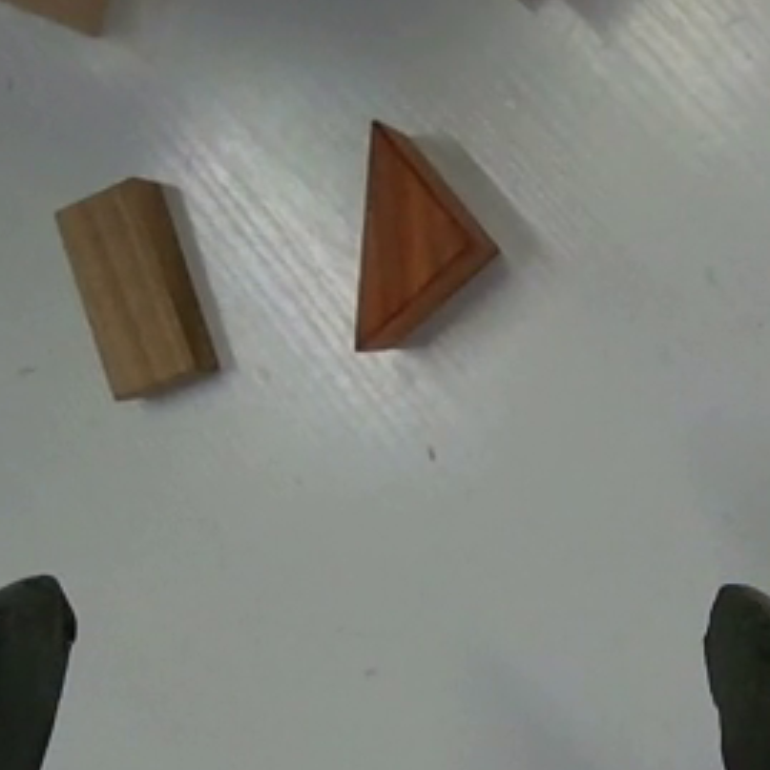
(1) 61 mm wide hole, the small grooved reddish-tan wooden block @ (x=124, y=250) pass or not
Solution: Yep
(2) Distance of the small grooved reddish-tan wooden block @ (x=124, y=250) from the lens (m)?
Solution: The small grooved reddish-tan wooden block @ (x=124, y=250) lies at roughly 0.328 m from the camera.
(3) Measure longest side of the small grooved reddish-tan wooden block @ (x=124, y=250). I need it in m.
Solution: Lengthwise, the small grooved reddish-tan wooden block @ (x=124, y=250) comes in at around 0.059 m.
